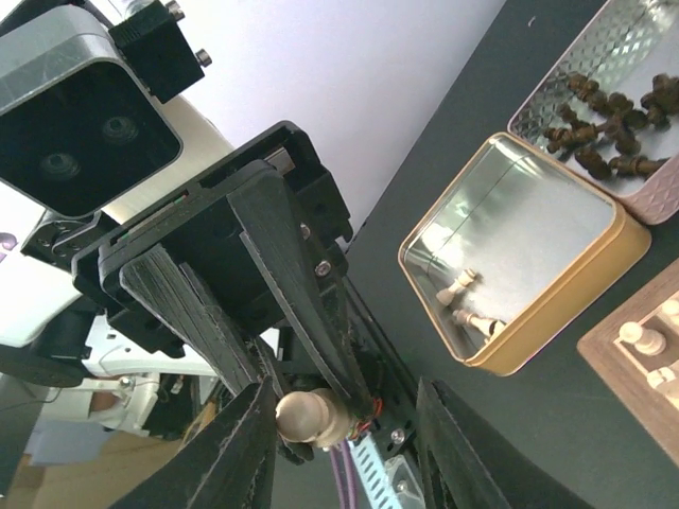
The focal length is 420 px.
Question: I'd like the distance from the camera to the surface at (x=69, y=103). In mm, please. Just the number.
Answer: 98

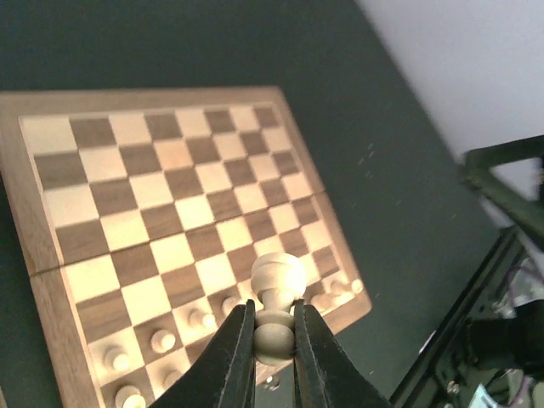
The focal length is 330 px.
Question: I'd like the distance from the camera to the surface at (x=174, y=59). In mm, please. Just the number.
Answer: 377

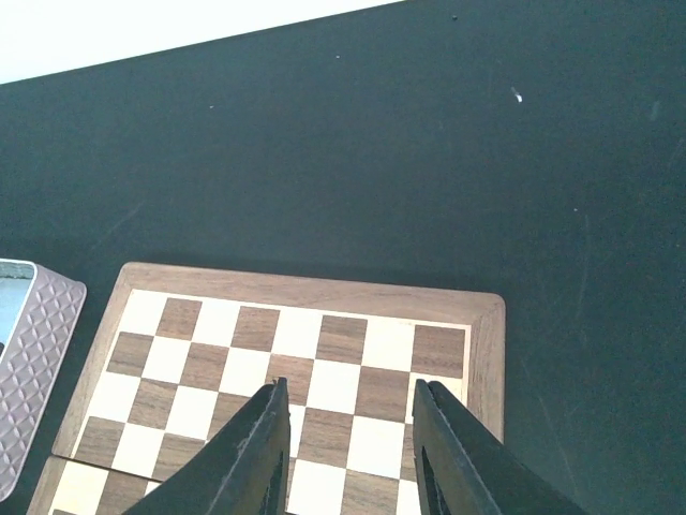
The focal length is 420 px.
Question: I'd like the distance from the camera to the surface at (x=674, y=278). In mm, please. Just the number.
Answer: 266

